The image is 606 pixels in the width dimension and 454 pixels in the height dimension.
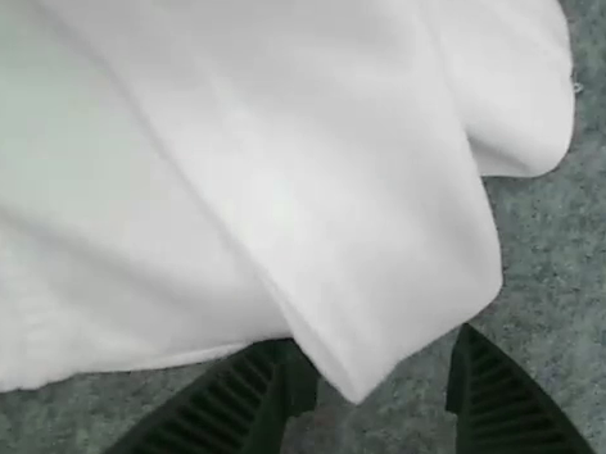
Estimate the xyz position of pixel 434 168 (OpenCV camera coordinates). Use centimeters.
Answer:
(2.8, -1.2, 12.0)

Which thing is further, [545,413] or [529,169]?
[529,169]

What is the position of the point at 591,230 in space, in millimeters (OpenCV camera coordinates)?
(76, 1, 148)

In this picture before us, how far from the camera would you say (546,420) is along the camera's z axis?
0.089 metres

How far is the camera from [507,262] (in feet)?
0.481

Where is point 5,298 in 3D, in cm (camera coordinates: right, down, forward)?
(-5.8, 1.4, 11.8)

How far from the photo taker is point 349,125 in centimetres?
11.7

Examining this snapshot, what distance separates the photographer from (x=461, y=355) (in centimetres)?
11.0

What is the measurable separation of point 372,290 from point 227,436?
44 millimetres

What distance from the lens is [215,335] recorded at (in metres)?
0.125

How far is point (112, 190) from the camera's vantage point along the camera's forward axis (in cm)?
11.4

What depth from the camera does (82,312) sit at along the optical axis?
122mm

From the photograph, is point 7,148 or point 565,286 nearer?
point 7,148

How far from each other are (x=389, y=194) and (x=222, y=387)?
5.0 centimetres

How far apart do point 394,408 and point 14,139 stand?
0.110 m

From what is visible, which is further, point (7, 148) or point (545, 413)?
point (7, 148)

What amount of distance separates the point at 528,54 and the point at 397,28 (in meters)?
0.032

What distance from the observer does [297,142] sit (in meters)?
0.116

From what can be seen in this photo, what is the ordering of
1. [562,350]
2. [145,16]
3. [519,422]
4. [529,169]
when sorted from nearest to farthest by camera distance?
[519,422] → [145,16] → [529,169] → [562,350]

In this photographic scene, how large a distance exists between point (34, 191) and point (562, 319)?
0.436ft

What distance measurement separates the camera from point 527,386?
98 mm

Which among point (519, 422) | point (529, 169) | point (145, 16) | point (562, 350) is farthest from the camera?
point (562, 350)
